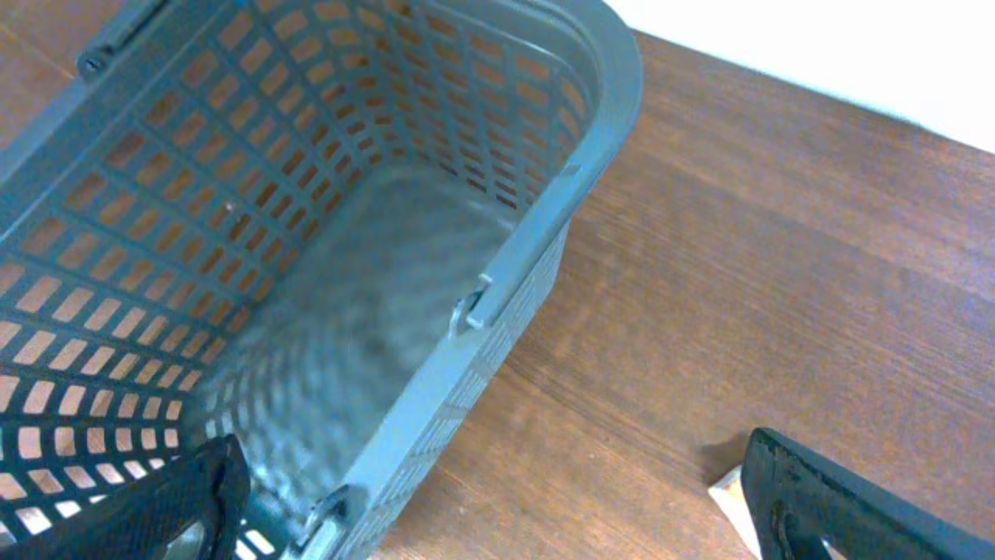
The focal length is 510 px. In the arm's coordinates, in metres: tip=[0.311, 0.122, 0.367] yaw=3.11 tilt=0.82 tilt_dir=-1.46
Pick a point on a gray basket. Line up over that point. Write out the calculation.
Gray basket: pixel (302, 176)
Spot straight below the gripper: (557, 466)
Gap right in the picture ≈ -0.223 m
Gap up in the picture ≈ 0.247 m
Picture right, in the arm's axes = (cos(yaw), sin(yaw)) = (cos(3.11), sin(3.11)) = (-1.000, 0.032)
Picture up, in the arm's axes = (-sin(yaw), cos(yaw)) = (-0.032, -1.000)
Move = gap right × picture right + gap up × picture up = -0.223 × (-1.000, 0.032) + 0.247 × (-0.032, -1.000) = (0.215, -0.254) m
New position = tip + move = (0.311, 0.122) + (0.215, -0.254) = (0.526, -0.132) m
Distance to move = √(0.215² + (-0.254)²) = 0.333 m
Lined up before moving (within 0.02 m)? 0.333 ≥ 0.02, so no
